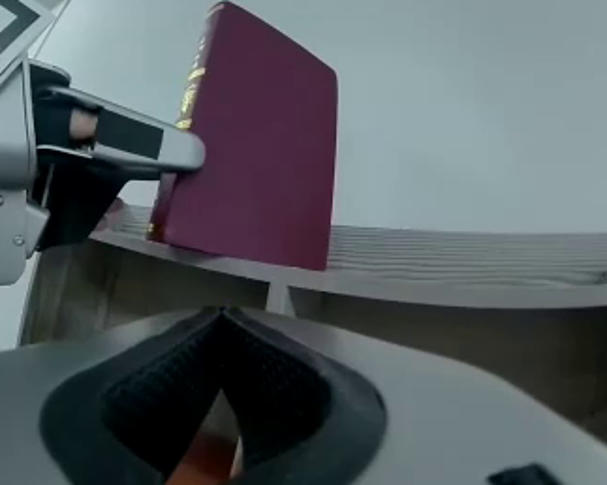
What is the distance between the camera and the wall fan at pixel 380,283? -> I'd need a view that shows the wall fan, and this one doesn't.
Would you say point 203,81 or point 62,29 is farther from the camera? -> Between point 62,29 and point 203,81, the one that lies farther from the camera is point 62,29.
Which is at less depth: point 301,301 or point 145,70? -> Between point 301,301 and point 145,70, the one that comes first in depth is point 301,301.
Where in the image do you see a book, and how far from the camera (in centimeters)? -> 262,145, 21.5 centimetres
